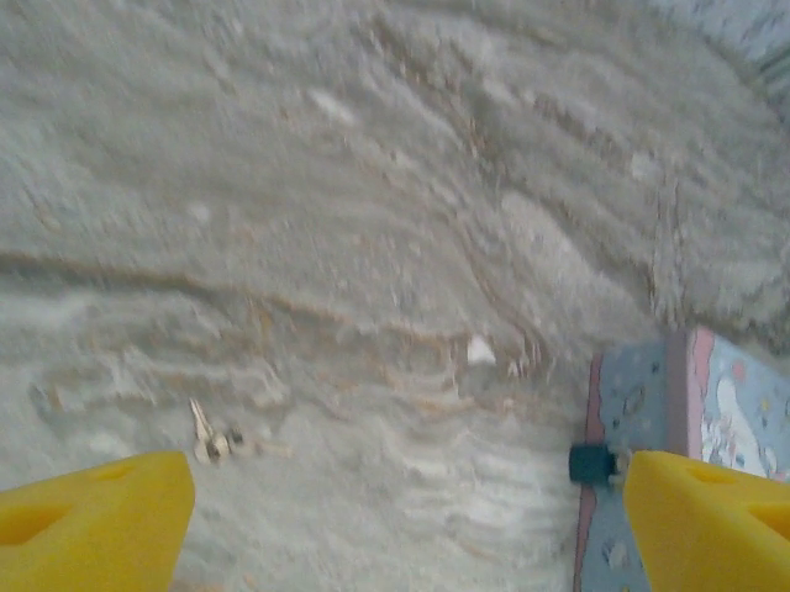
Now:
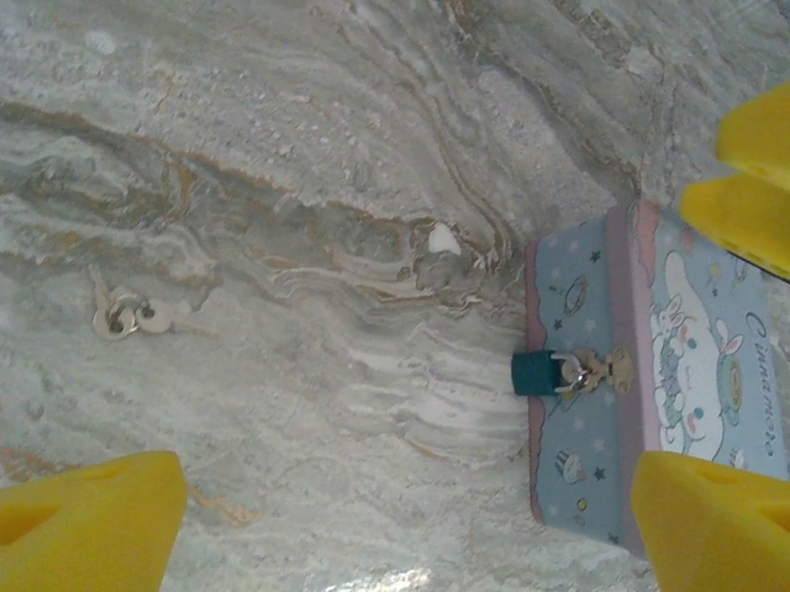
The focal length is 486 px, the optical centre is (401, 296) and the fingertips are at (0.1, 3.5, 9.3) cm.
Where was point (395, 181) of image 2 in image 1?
[435, 302]
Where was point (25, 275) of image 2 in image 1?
[143, 415]
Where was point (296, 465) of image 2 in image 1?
[362, 570]
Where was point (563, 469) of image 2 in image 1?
[609, 557]
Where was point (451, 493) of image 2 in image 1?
[501, 590]
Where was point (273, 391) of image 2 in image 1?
[340, 502]
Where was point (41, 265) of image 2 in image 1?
[155, 405]
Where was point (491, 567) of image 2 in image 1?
out of view
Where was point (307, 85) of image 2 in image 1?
[359, 227]
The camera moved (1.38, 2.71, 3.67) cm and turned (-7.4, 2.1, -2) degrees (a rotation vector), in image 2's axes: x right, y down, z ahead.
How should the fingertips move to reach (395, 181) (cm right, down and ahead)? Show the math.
In image 1: (435, 302)
Lens distortion: small
Without the rotation = (435, 302) rotated by (7.4, -2.1, 2) degrees = (418, 240)
Shift in y = 240 − 181 = 59 px
Pixels from centre = 240 − 296 = -56 px
Depth = (focal length × move down − pixels from centre × move ahead) ÷ shift = (486 × 2.71 − (-56) × 3.67) ÷ 59 = (1317.06 − (-205.52)) ÷ 59 = 1522.58 ÷ 59 = 25.8 cm
Right of the camera = (x − centre x) × depth ÷ focal length = (395 − 401) × 25.8 ÷ 486 = -0.3 cm
Down from the camera = (y − centre y) × depth ÷ focal length = (181 − 296) × 25.8 ÷ 486 = -6.1 cm
From the fingertips = (right, down, depth) − fingertips = (-0.3, -6.1, 25.8) − (0.1, 3.5, 9.3) = (-0.4, -9.6, 16.5) cm
Would closing now pinch that exact spot? no
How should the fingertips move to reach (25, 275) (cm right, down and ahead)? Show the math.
In image 1: (143, 415)
Lens distortion: small
Without the rotation = (143, 415) rotated by (7.4, -2.1, 2) degrees = (123, 343)
Shift in x = 123 − 25 = 98 px
Pixels from centre = 123 − 401 = -278 px
Depth = (focal length × move right − pixels from centre × move ahead) ÷ shift = (486 × 1.38 − (-278) × 3.67) ÷ 98 = (670.68 − (-1020.26)) ÷ 98 = 1690.94 ÷ 98 = 17.3 cm
Right of the camera ≈ -13.6 cm
Down from the camera ≈ -0.8 cm
From the fingertips = (right, down, depth) − fingertips = (-13.6, -0.8, 17.3) − (0.1, 3.5, 9.3) = (-13.7, -4.3, 8.0) cm
Would closing now pinch that exact spot? no
